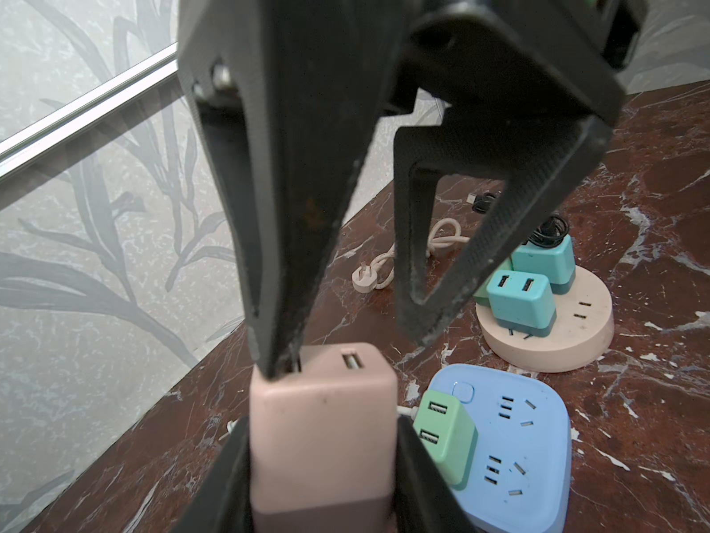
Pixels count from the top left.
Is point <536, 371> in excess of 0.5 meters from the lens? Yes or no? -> no
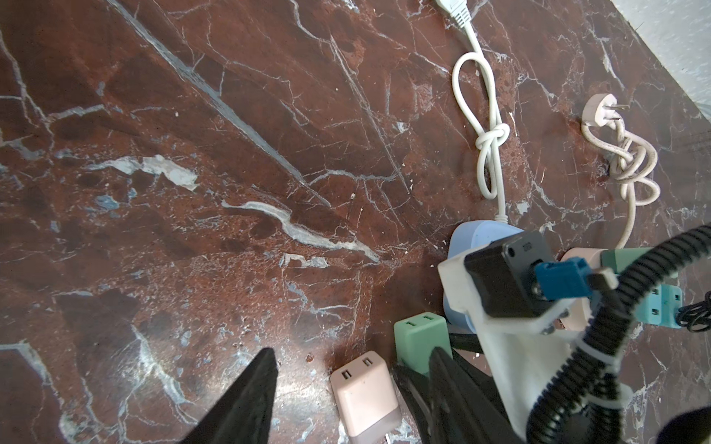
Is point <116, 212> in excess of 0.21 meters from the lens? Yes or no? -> no
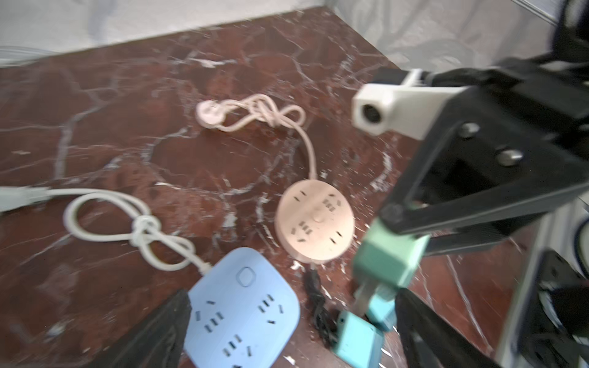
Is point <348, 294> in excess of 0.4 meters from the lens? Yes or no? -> no
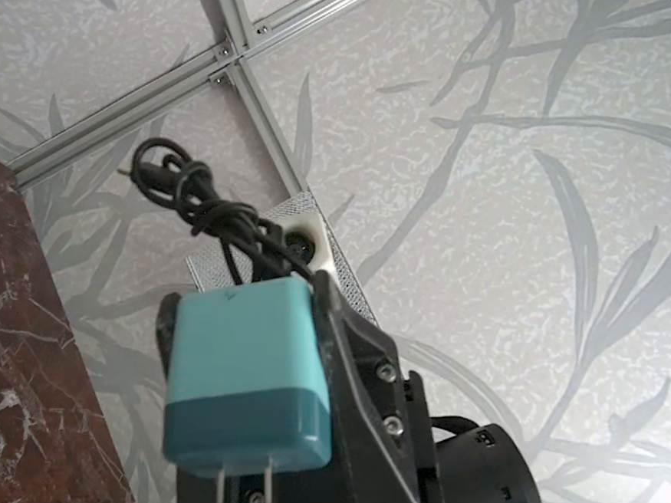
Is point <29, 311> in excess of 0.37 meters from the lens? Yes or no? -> yes
